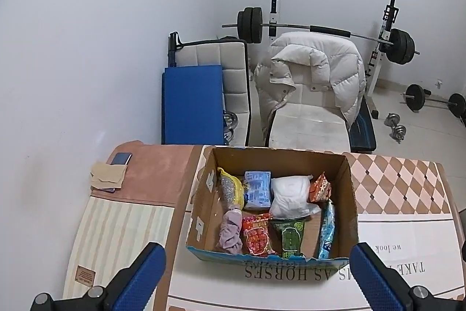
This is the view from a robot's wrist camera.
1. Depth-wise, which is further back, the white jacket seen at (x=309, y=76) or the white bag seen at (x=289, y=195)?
The white jacket is further.
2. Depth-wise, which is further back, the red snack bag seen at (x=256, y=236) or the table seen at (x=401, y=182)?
The table is further.
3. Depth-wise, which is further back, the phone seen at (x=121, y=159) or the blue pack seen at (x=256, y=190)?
The phone is further.
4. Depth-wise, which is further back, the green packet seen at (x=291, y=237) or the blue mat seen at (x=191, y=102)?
The blue mat is further.
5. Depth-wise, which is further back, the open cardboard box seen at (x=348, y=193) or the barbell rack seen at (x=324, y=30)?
The barbell rack is further.
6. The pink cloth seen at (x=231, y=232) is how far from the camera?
468 mm, roughly.
